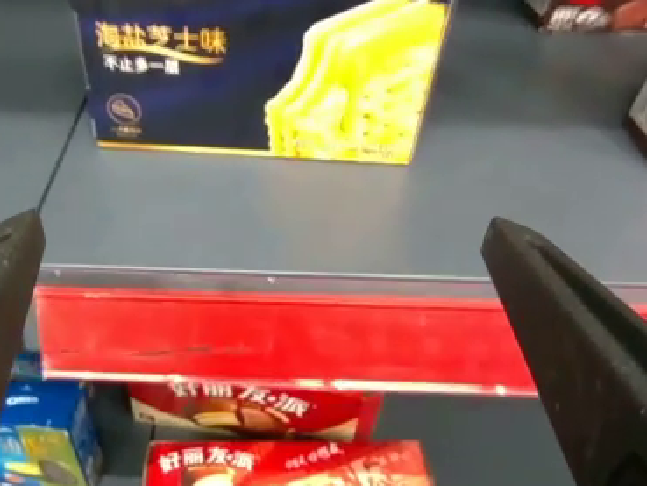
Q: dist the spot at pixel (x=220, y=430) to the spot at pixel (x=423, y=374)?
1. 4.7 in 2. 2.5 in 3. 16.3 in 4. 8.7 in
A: 3.
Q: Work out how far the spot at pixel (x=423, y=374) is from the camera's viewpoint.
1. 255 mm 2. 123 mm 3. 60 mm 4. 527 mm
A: 1.
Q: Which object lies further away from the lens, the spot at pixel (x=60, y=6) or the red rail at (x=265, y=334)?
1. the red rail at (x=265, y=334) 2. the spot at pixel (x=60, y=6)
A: 2.
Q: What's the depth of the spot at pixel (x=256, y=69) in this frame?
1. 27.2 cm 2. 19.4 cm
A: 1.
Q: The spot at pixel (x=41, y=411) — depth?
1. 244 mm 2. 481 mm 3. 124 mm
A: 2.
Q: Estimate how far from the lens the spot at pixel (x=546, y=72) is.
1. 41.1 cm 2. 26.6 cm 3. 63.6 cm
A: 1.
